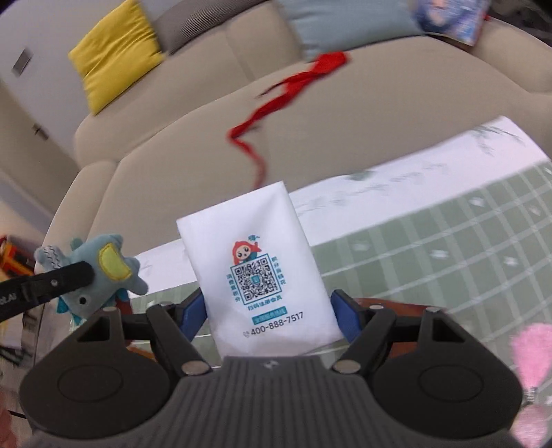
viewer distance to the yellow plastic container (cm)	no yellow plastic container visible
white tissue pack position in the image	column 259, row 275
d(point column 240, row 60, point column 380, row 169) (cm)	74.4
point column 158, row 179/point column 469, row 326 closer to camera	point column 469, row 326
